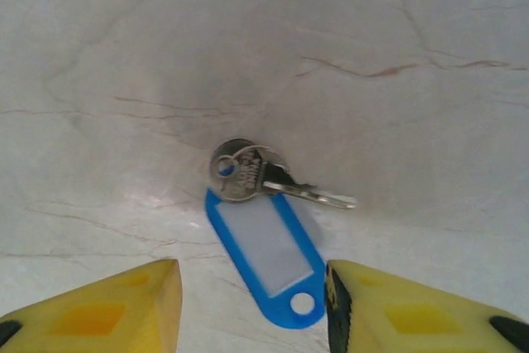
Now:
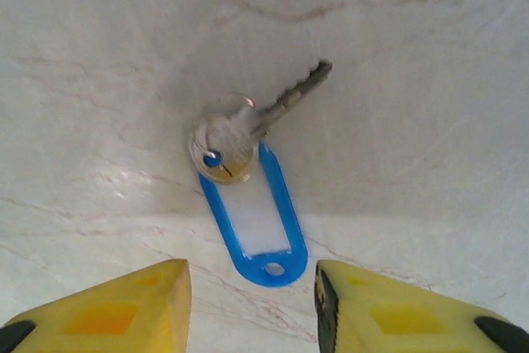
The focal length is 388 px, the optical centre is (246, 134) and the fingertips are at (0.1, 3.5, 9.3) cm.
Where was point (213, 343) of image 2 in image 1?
out of view
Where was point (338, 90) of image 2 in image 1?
[404, 141]
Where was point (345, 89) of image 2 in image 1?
[411, 140]
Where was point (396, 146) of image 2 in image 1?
[456, 195]
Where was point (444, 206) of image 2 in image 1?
[500, 256]
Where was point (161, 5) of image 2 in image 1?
[249, 58]
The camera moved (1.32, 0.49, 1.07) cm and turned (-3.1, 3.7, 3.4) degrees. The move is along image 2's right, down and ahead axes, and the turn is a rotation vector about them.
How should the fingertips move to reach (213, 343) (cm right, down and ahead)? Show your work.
Match in image 1: out of view, so can't triangulate
Estimated depth ≈ 12.8 cm
Right of the camera = (x - centre x) × depth / focal length = (213 - 246) × 12.8 / 388 = -1.1 cm
Down from the camera = (y - centre y) × depth / focal length = (343 - 134) × 12.8 / 388 = 6.9 cm
Offset = (right, down, depth) - fingertips = (-1.1, 6.9, 12.8) - (0.1, 3.5, 9.3) = (-1.2, 3.4, 3.5) cm
Would the fingertips close on that exact spot? no
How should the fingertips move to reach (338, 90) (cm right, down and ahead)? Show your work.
Match in image 1: (404, 141)
Lens distortion: small
With the camera's turn undone = (404, 141) rotated by (3.1, -3.7, -3.4) degrees = (375, 112)
Parallax in x = 375 - 338 = 37 px
Pixels from centre = 375 - 246 = 129 px
Depth = (focal length × move right - pixels from centre × move ahead) / parallax = (388 × 1.32 - 129 × 1.07) / 37 = (512.16 - 138.03) / 37 = 374.13 / 37 = 10.1 cm
Right of the camera = (x - centre x) × depth / focal length = (338 - 246) × 10.1 / 388 = 2.4 cm
Down from the camera = (y - centre y) × depth / focal length = (90 - 134) × 10.1 / 388 = -1.1 cm
Offset = (right, down, depth) - fingertips = (2.4, -1.1, 10.1) - (0.1, 3.5, 9.3) = (2.3, -4.6, 0.8) cm
Would the fingertips close on that exact spot? no
